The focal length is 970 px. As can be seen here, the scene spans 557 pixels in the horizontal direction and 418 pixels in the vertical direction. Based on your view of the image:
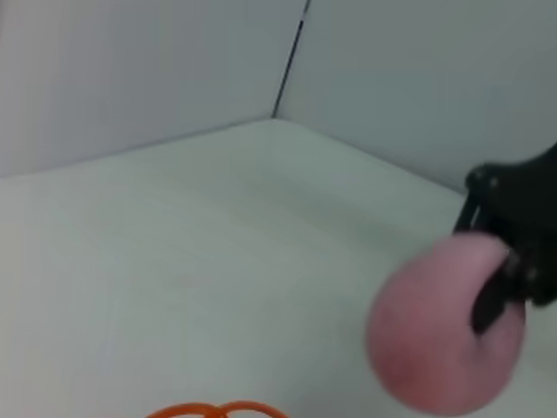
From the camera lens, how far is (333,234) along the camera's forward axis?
67.0 cm

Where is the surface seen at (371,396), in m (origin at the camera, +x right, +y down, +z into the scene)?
(0.047, 0.094, 0.480)

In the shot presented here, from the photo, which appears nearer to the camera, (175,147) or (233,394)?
(233,394)

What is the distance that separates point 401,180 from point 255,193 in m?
0.181

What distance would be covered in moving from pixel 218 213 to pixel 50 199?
0.111 m

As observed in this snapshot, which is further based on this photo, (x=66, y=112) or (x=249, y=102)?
(x=249, y=102)

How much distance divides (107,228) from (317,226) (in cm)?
16.2

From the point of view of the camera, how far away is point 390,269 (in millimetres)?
640

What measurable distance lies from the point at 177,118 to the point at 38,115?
0.160 m

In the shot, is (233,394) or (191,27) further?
(191,27)

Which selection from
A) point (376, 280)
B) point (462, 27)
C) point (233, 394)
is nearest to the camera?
point (233, 394)

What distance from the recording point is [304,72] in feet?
2.941

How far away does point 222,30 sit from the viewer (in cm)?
76.2

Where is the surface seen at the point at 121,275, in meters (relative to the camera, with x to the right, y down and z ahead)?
(-0.085, 0.036, 0.528)

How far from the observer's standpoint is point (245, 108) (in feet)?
2.790

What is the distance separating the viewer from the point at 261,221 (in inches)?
25.74

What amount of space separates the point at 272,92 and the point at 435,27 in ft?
0.513

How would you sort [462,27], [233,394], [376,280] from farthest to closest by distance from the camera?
[462,27]
[376,280]
[233,394]

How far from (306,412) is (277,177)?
0.323m

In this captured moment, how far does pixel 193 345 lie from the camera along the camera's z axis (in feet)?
1.571

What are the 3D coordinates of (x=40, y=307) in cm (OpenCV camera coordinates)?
(-11.5, 4.8, 47.4)

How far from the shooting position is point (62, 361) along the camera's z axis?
1.432 ft

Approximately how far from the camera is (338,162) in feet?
2.713
